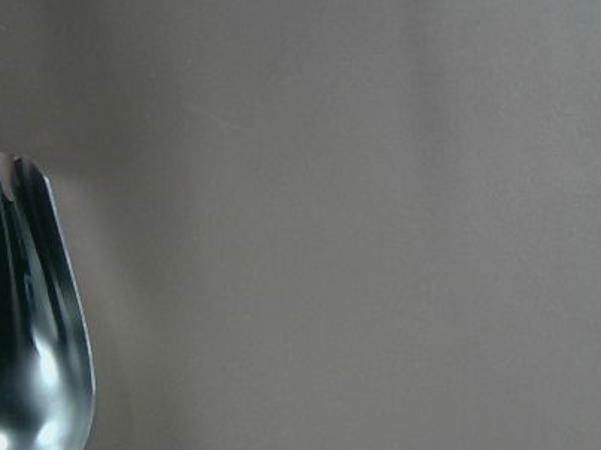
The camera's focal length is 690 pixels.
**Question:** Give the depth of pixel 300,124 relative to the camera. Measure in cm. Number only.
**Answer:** 30.1

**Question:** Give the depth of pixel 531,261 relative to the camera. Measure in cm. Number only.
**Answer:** 30.7

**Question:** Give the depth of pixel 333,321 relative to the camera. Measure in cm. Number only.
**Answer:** 30.8

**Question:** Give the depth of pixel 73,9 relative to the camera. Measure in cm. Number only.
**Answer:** 29.6

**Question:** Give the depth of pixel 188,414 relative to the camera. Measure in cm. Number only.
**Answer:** 31.0

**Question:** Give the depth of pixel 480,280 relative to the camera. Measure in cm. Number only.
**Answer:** 30.7

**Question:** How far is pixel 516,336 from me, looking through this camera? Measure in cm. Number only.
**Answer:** 31.0

